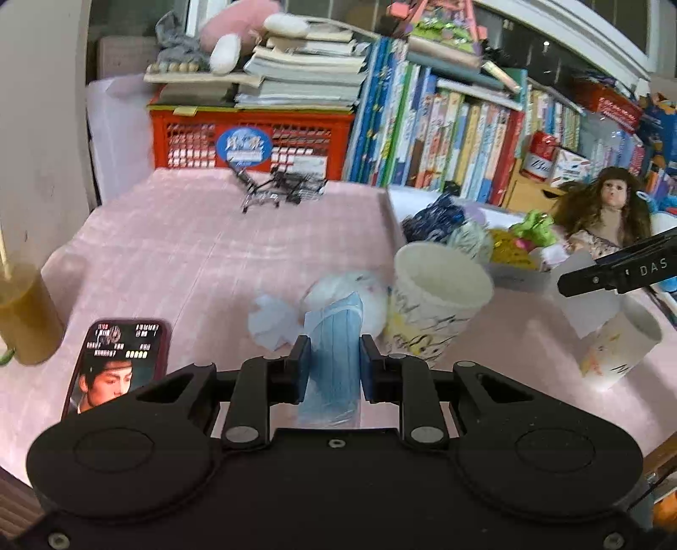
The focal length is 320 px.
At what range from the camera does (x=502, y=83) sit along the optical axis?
1.666 ft

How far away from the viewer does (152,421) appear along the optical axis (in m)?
0.057

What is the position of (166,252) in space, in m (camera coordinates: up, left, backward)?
(0.017, 0.201, -0.335)

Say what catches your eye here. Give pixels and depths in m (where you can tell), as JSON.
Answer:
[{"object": "phone", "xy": [118, 363], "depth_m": 0.195}, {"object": "red crate", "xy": [254, 139], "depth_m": 0.531}, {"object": "crumpled white tissue", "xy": [271, 317], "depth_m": 0.279}, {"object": "white soft ball", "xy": [339, 292]}, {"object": "folded blue face mask", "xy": [334, 339], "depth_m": 0.131}, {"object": "doll", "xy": [605, 212], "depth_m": 0.492}]

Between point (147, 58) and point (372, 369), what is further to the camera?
point (147, 58)

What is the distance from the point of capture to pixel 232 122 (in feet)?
1.664

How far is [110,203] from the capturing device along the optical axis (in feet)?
1.350

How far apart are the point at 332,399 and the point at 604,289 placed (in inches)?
8.12

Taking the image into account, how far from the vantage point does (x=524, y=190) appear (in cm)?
61.5

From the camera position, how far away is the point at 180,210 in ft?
1.382

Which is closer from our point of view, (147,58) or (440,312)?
(440,312)

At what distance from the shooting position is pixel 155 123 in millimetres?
489

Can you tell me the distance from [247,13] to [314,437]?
59.9 centimetres

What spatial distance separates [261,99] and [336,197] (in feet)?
0.714

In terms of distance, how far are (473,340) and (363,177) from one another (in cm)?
41.2

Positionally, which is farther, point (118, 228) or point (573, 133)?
point (573, 133)

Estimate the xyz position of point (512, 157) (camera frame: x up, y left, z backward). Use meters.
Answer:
(0.238, -0.383, -0.583)

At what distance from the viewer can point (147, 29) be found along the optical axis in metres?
0.391
